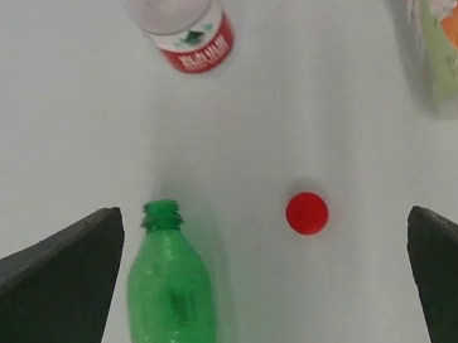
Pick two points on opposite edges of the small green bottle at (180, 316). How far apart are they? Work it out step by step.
Real span: about 6.0 cm
Edge pixels: (130, 321), (214, 314)
Span in pixels = sqrt((214 - 130)^2 + (321 - 314)^2) = 84 px
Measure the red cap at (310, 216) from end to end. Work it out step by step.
Real span: about 3.2 cm
Edge pixels: (292, 198), (322, 228)
Span in pixels = sqrt((322 - 292)^2 + (228 - 198)^2) = 42 px
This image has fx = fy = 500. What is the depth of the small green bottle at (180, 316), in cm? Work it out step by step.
Distance = focal length * real span / span in pixels = 500 * 6.0 / 84 = 35.7 cm
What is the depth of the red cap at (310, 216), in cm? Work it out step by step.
Distance = focal length * real span / span in pixels = 500 * 3.2 / 42 = 38.1 cm
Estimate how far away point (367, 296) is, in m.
0.36
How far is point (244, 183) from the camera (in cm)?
39.5
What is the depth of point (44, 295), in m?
0.10
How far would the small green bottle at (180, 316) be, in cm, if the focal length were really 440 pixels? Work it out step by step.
Distance = focal length * real span / span in pixels = 440 * 6.0 / 84 = 31.4 cm
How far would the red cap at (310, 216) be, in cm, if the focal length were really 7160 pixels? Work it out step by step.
Distance = focal length * real span / span in pixels = 7160 * 3.2 / 42 = 545.5 cm
